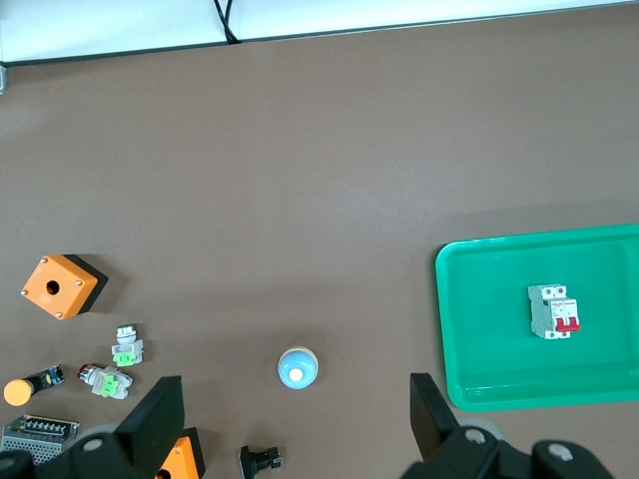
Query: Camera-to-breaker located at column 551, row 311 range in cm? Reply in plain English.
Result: 54.4 centimetres or so.
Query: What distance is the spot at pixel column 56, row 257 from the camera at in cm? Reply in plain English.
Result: It's roughly 59.2 centimetres from the lens.
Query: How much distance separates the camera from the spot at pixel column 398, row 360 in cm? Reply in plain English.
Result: It's about 61.8 centimetres away.
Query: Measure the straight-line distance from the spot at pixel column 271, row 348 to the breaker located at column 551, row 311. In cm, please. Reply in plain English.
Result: Just about 42.4 centimetres.
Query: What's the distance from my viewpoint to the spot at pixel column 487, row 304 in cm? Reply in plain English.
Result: Approximately 61.0 centimetres.
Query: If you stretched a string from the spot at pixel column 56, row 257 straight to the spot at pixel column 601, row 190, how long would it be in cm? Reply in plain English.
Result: They're about 85.8 centimetres apart.
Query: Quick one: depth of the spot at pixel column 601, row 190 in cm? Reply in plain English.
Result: It's 60.2 centimetres away.
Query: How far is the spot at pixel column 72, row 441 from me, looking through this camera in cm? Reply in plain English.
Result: It's about 62.7 centimetres away.
